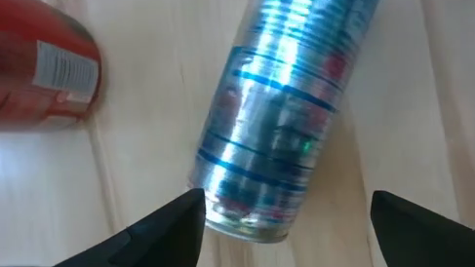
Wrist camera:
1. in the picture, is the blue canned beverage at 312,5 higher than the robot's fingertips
Yes
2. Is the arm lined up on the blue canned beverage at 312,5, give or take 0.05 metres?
No
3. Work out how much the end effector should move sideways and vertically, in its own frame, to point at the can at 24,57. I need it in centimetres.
Left 9.9 centimetres / up 4.7 centimetres
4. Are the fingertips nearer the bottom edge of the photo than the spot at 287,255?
No
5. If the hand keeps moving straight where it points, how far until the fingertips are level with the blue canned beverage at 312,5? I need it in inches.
1.1 inches
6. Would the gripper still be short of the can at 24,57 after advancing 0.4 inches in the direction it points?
Yes
